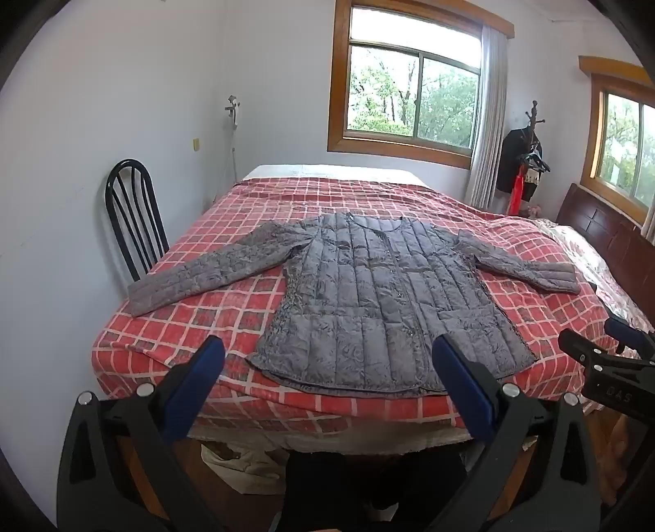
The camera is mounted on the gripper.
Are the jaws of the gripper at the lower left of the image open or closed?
They are open.
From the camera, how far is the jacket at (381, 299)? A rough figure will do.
Around 43 cm.
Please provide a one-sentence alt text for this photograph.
A grey quilted jacket lies spread out on a bed with a red and white checked cover in a bright room.
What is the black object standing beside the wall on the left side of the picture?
A chair with a slatted back
